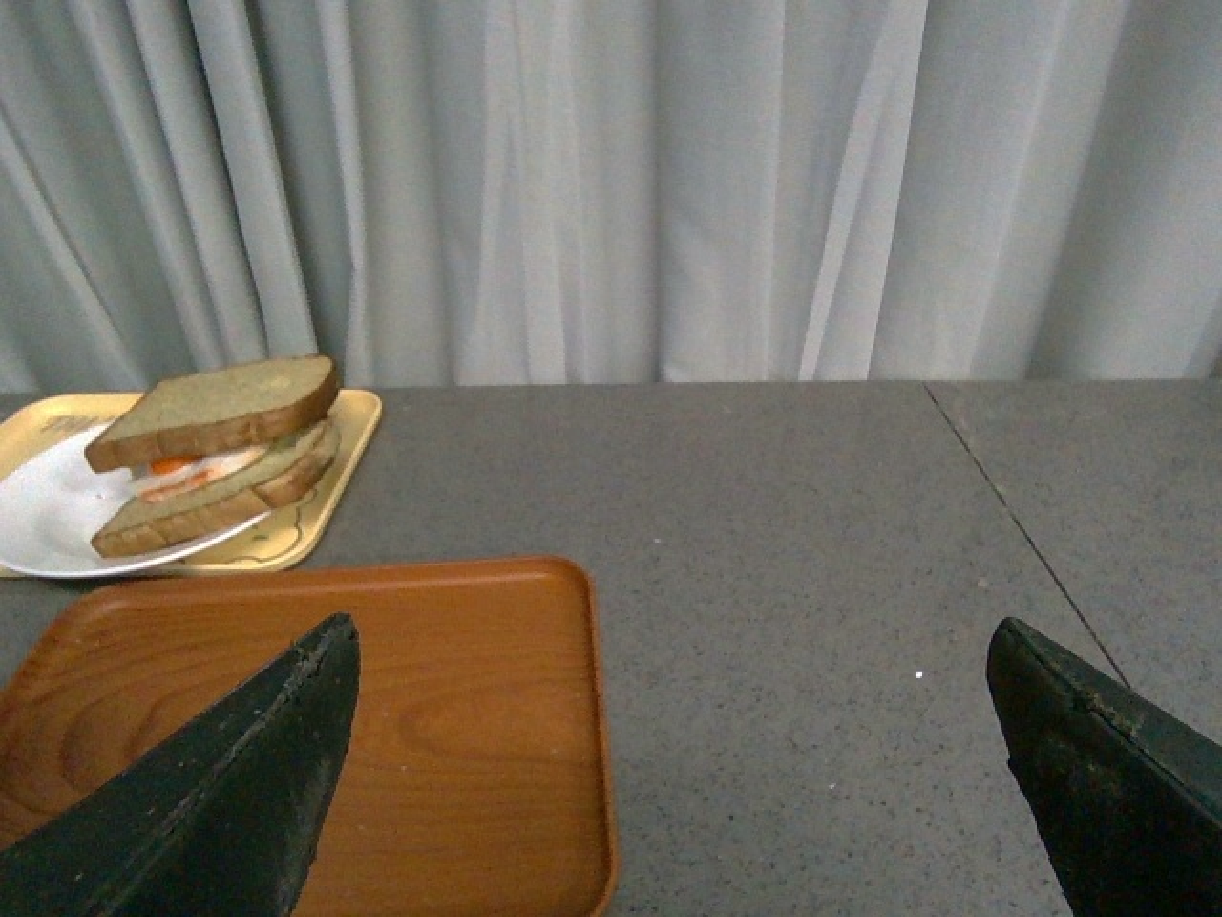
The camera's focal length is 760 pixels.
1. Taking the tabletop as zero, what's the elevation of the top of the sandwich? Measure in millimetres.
89 mm
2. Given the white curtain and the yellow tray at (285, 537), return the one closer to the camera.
the yellow tray
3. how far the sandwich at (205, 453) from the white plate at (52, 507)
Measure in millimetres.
162 mm
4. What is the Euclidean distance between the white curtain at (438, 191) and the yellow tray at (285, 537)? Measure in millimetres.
290 mm
